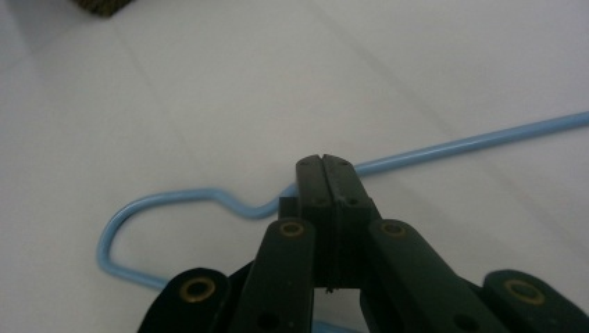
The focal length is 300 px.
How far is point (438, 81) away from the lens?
12.5cm

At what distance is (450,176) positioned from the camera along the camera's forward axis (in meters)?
0.112

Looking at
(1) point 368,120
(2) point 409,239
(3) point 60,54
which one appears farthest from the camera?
(3) point 60,54

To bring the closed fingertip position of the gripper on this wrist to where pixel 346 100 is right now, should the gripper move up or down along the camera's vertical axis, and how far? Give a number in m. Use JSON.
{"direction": "up", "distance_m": 0.035}

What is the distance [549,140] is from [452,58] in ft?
0.159

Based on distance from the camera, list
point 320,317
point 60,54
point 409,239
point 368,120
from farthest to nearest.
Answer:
point 60,54 → point 368,120 → point 320,317 → point 409,239

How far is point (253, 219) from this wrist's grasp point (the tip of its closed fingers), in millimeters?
30

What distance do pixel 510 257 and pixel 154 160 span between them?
14.4cm

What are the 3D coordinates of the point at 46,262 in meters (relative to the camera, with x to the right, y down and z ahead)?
(-0.107, 0.042, 0.129)

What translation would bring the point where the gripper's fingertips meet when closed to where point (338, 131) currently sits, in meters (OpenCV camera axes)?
(0.010, -0.021, 0.014)

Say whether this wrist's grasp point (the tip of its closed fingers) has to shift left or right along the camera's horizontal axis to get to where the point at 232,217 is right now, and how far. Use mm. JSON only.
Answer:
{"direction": "left", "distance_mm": 34}

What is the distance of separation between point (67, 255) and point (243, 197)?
0.266ft

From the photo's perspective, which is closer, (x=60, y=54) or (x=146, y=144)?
(x=146, y=144)

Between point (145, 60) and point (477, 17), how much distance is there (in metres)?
0.162

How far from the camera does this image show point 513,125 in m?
0.114

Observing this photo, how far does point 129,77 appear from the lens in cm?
15.7

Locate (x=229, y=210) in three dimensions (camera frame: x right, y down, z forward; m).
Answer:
(-0.026, 0.018, 0.123)

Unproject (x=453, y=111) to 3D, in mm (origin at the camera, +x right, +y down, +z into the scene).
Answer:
(64, -22, 120)

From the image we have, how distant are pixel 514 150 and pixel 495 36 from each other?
0.172ft

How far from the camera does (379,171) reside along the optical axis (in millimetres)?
117

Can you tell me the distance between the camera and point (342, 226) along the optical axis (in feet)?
0.226

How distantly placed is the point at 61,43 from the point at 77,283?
0.137 m

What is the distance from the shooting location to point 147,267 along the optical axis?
0.121 metres

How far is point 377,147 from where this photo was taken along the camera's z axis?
121 mm

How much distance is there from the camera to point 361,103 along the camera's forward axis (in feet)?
0.421

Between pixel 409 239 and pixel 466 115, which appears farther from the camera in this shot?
pixel 466 115

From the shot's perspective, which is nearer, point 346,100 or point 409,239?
point 409,239
